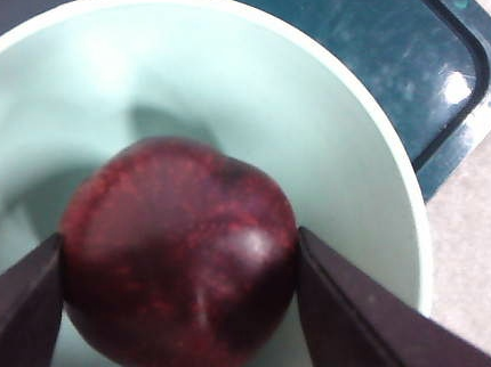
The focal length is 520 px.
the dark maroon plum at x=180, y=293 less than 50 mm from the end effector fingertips yep
